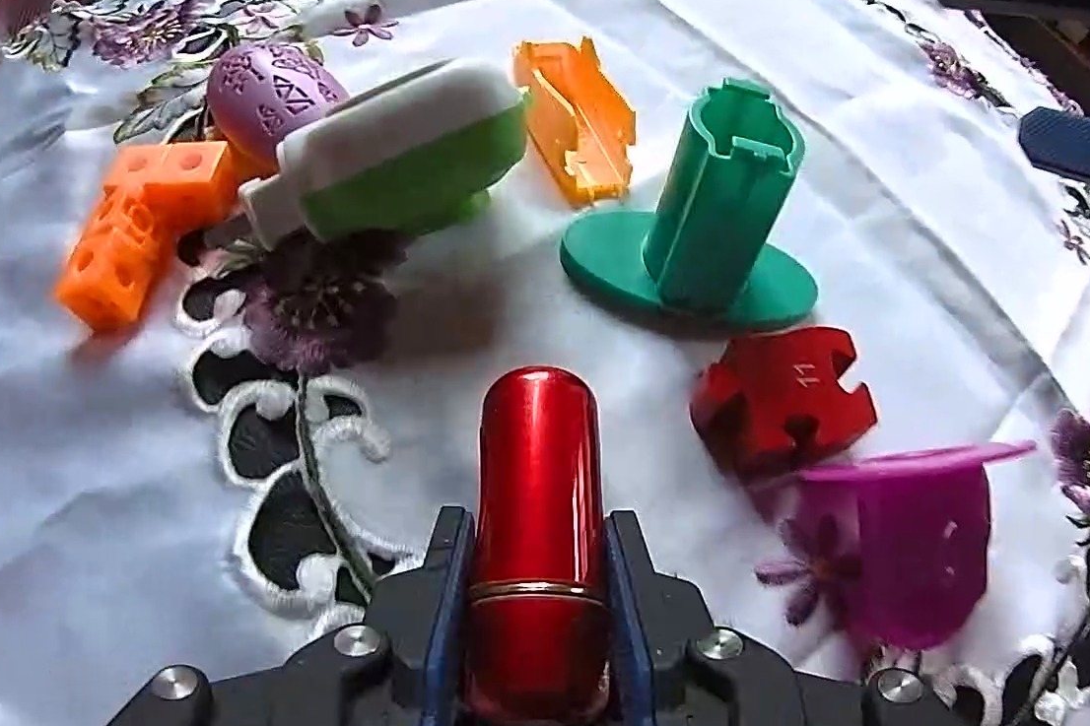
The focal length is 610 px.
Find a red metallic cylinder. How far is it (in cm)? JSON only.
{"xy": [537, 546], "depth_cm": 10.5}
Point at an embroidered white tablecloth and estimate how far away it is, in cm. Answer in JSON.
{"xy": [47, 516], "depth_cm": 11.3}
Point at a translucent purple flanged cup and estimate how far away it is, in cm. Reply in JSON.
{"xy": [905, 546], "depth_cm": 10.1}
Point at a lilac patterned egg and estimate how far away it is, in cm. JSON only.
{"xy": [274, 98], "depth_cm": 16.6}
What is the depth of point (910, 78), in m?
0.268
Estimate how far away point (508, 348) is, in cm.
15.4
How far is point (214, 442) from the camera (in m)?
0.131
